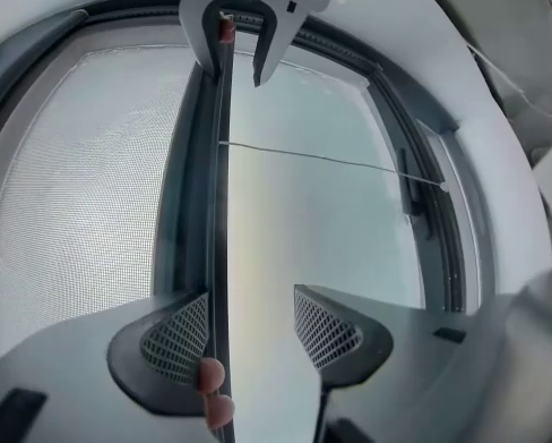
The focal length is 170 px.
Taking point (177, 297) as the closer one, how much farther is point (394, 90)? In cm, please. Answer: 24.4
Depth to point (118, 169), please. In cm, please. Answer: 15.0
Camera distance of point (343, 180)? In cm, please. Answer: 25.6
